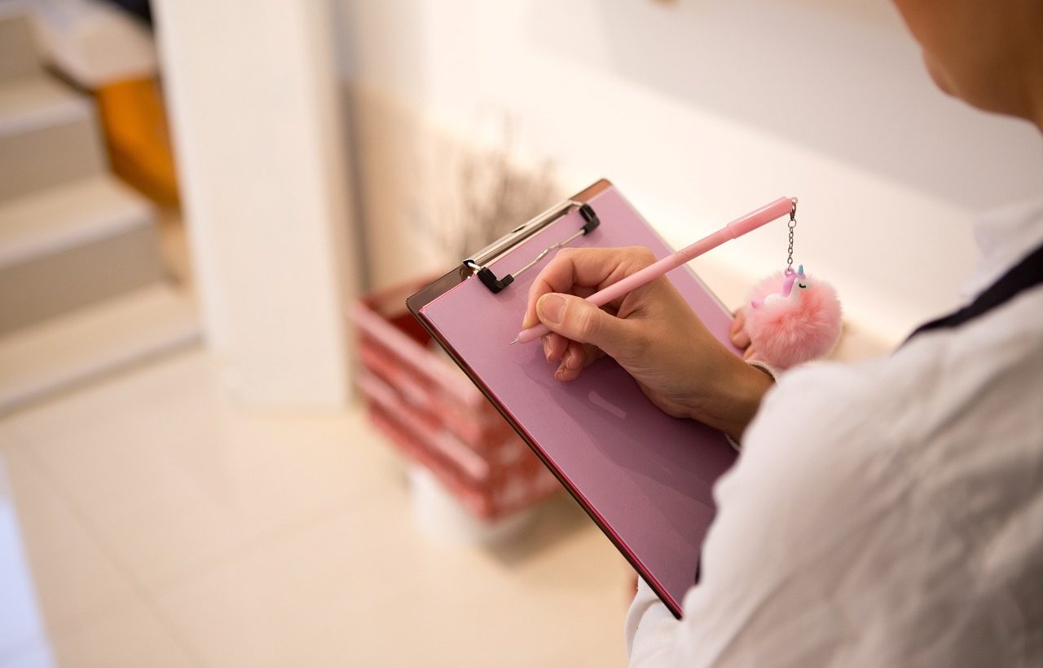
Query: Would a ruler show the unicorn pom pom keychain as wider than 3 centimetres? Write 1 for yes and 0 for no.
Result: 1
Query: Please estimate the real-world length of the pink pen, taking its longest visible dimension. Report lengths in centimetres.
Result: 18.1 centimetres
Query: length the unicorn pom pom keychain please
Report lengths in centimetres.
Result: 10.0 centimetres
